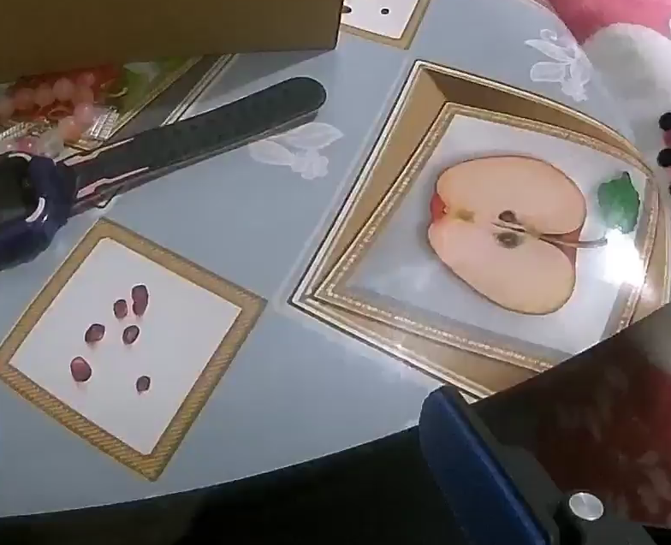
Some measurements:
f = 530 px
deeper of the spot at (x=573, y=301) and the spot at (x=48, y=512) = spot at (x=573, y=301)
deeper of the spot at (x=67, y=78) and the spot at (x=157, y=341) = spot at (x=67, y=78)
range to the spot at (x=352, y=424) (millimeters) = 158
measured depth of the spot at (x=175, y=487) (millimeters) = 144
est. distance the spot at (x=352, y=424) to the spot at (x=48, y=512) (millimeters) = 99
estimated depth of the spot at (x=297, y=512) (millimeters) = 149
